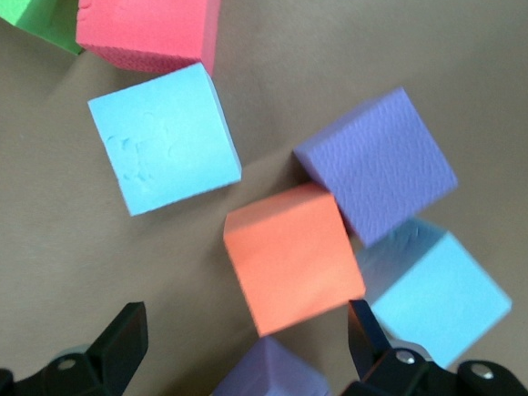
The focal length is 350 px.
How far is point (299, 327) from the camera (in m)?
0.252
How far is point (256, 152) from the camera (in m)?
0.237
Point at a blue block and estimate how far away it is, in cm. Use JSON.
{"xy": [437, 291], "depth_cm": 19.4}
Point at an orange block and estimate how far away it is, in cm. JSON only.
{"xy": [291, 258], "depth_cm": 18.7}
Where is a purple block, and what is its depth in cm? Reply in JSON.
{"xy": [376, 164], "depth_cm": 18.4}
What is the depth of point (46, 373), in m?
0.100
